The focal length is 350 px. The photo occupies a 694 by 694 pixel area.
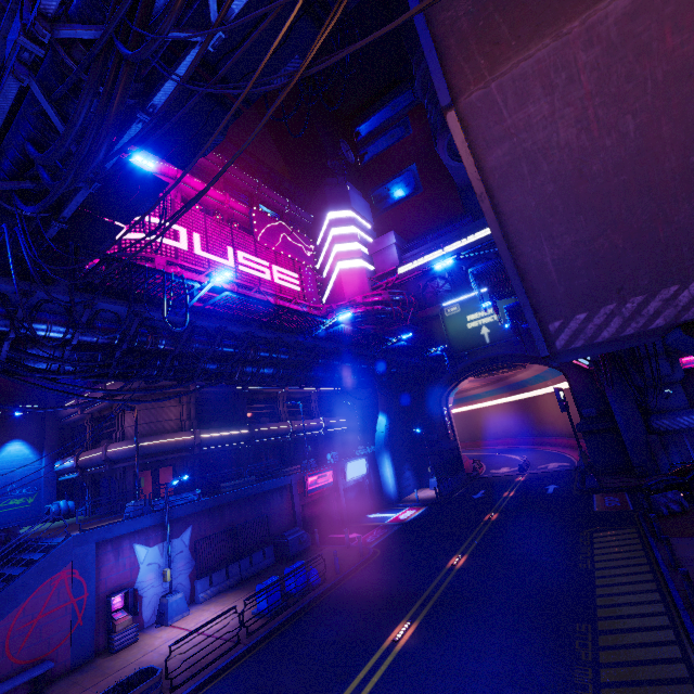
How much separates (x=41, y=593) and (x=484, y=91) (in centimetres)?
2027

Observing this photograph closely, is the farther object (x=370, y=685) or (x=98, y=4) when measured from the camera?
(x=370, y=685)

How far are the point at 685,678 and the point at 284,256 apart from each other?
38.8 metres

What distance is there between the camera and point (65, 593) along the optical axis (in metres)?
13.6

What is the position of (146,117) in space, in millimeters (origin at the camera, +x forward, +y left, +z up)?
(7570, 4365, 5004)

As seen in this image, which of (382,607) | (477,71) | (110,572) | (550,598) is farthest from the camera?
(110,572)

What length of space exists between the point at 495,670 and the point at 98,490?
28.8 metres

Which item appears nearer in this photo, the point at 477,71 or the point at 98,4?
the point at 477,71

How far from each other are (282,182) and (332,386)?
137 feet

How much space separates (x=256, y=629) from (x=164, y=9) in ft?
59.1

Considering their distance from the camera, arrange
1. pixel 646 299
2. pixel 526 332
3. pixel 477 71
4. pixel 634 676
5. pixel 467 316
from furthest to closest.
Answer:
pixel 467 316, pixel 526 332, pixel 634 676, pixel 646 299, pixel 477 71

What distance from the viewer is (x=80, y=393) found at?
2780 centimetres

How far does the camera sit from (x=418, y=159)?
52.2m

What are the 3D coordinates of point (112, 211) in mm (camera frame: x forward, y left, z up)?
(16984, 11491, 6608)

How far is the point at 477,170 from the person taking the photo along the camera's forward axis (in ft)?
17.7

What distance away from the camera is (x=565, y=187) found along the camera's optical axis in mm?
5273

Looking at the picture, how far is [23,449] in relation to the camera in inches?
1107

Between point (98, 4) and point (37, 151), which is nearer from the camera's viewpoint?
point (98, 4)

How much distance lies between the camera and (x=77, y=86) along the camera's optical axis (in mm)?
6973

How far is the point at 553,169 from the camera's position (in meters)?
5.19

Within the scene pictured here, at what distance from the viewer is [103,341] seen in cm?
1223

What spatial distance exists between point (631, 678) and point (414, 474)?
28.7 metres

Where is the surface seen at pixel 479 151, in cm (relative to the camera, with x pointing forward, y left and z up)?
(530, -203, 299)
